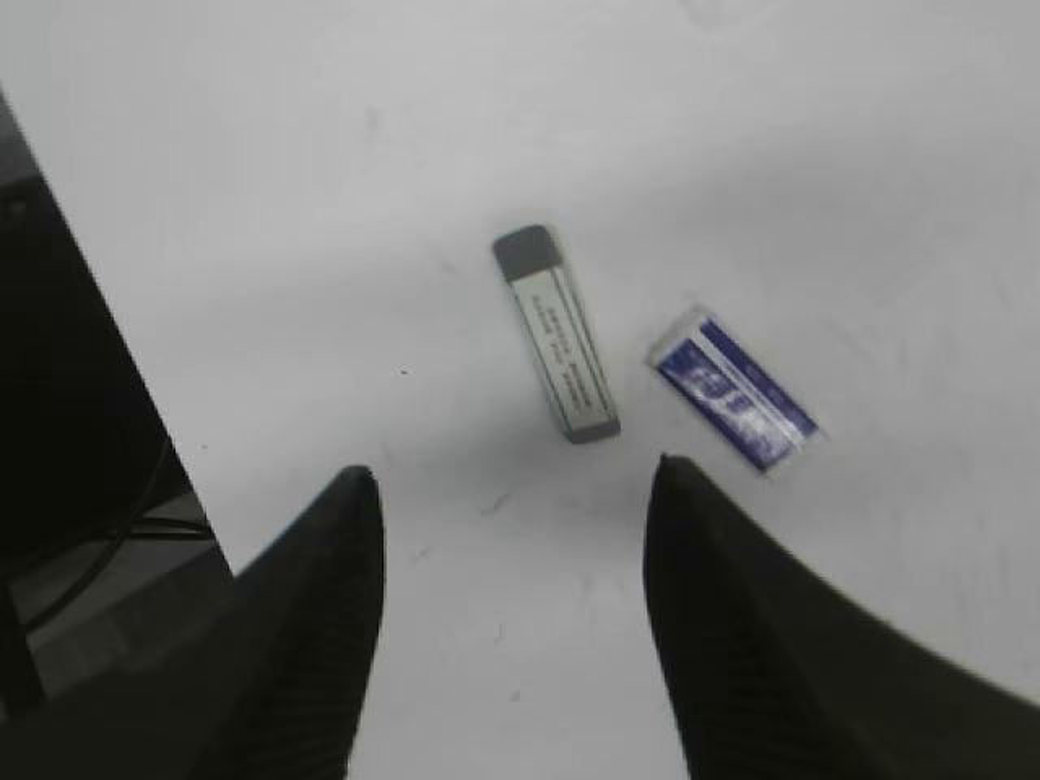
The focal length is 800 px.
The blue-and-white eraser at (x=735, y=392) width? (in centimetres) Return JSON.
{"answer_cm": 2.0}

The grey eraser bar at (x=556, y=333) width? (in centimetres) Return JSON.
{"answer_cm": 1.7}

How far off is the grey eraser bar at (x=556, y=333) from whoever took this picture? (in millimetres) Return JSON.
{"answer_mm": 215}

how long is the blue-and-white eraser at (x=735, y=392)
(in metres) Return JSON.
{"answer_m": 0.047}

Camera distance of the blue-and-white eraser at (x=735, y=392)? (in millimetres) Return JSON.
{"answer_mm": 214}

